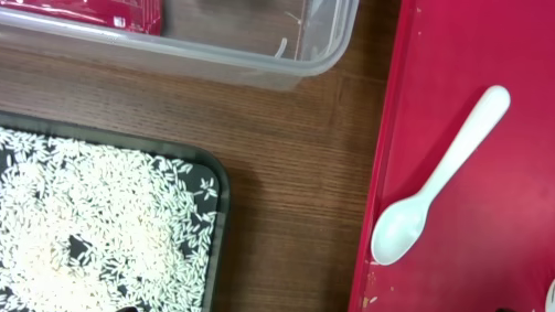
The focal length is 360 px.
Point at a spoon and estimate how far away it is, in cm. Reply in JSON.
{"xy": [398, 229], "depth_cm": 26.0}
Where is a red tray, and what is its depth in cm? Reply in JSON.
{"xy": [553, 205], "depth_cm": 29.0}
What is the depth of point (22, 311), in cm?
22.2
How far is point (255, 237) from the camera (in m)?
0.252
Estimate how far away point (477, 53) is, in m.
0.266
